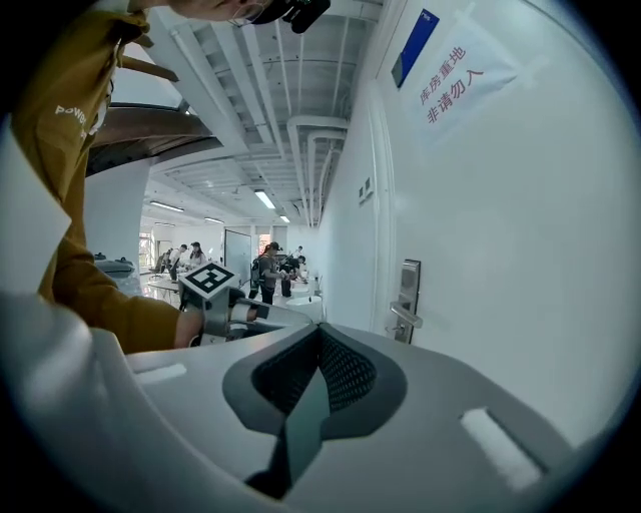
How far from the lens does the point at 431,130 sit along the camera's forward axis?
0.26m

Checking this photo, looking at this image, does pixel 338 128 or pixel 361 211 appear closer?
pixel 361 211

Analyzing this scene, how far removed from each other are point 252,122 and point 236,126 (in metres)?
0.22

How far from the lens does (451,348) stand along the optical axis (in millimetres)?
219

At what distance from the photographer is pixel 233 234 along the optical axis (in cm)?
193.0

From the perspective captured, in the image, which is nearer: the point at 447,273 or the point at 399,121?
the point at 447,273

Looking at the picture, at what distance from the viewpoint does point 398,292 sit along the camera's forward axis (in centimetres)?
45.4

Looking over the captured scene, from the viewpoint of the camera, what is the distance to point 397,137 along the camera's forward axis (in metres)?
0.41

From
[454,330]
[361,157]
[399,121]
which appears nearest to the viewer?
[454,330]

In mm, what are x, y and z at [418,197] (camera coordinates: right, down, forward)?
(255, -150, 352)

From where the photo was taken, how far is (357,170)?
2.850ft

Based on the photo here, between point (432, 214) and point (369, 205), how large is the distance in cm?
42.3

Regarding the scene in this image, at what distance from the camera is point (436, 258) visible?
296 millimetres

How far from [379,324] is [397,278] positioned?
0.22 meters

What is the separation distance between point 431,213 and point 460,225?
9.1 cm

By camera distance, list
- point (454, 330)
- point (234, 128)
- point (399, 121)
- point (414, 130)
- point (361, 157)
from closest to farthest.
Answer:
1. point (454, 330)
2. point (414, 130)
3. point (399, 121)
4. point (361, 157)
5. point (234, 128)

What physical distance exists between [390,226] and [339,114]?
1.12m

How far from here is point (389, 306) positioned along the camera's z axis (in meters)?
0.50

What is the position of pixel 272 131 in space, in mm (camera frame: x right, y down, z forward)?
(-457, -1140, 1150)

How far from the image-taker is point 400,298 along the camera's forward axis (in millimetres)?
431

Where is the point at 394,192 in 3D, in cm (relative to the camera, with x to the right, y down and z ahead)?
(24.9, -21.3, 47.7)

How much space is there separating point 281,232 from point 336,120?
3.10 m

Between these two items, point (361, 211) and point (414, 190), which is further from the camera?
point (361, 211)
